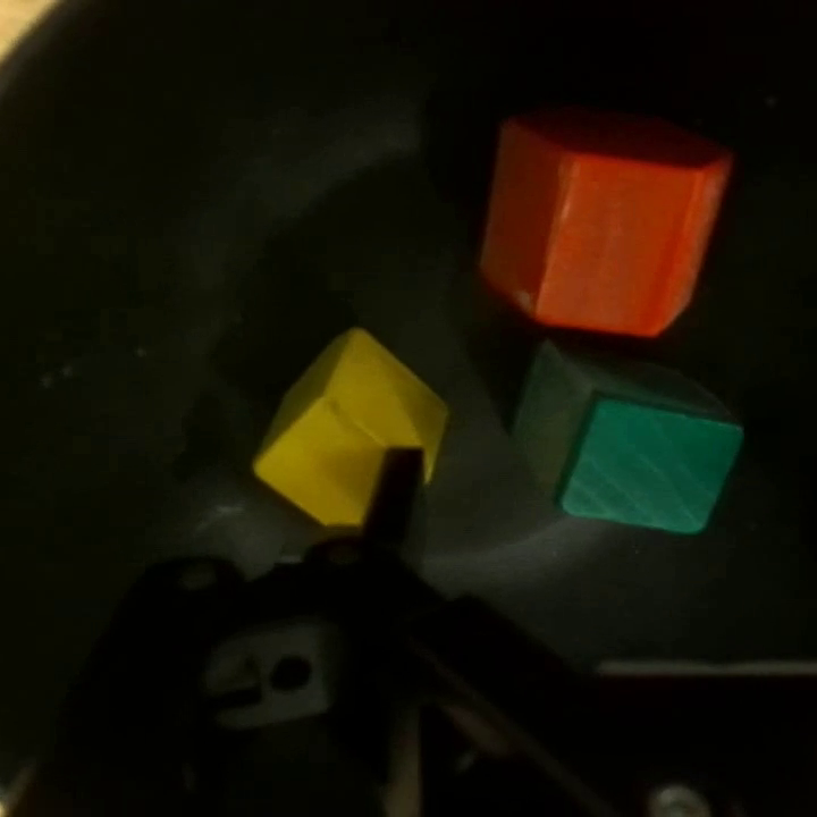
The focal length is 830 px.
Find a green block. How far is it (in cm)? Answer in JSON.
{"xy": [631, 438], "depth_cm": 14.7}
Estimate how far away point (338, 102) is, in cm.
14.0
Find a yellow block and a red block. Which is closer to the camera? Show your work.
Yellow block: at (359, 406), depth ≈ 15.0 cm
Red block: at (611, 179), depth ≈ 12.4 cm
Comparison: 12.4 < 15.0
Closer to the camera: red block
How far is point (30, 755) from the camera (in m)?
0.116
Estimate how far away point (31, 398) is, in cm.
11.8
